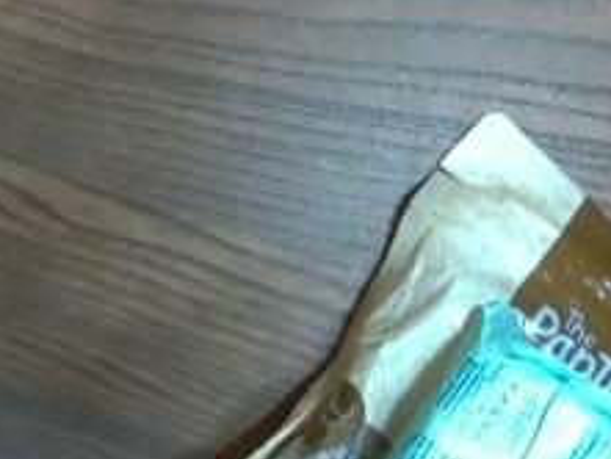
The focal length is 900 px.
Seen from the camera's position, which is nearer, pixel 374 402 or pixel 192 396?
pixel 374 402

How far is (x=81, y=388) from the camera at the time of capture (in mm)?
296

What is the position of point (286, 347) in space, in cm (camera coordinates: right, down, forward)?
(-0.7, 4.0, 30.3)

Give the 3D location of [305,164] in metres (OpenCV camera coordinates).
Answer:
(-0.001, -0.021, 0.302)

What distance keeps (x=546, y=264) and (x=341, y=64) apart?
0.092 m

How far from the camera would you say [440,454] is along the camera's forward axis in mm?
260

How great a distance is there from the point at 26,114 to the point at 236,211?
7.7 centimetres

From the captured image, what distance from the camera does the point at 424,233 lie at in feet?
0.987

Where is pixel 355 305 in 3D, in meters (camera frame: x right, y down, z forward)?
(0.016, 0.026, 0.306)

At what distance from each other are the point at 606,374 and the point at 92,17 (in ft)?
0.654

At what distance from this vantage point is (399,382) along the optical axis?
277 millimetres

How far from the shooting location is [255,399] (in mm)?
303

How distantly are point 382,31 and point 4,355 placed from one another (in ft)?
0.545

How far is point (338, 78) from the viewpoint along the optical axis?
11.89 inches

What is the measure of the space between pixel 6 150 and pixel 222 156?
71 millimetres

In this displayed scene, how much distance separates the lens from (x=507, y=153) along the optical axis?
1.009ft

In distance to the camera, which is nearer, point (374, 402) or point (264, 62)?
point (374, 402)

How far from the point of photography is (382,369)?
10.91 inches

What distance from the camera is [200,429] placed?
0.301 m

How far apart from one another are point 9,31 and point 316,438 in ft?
0.539
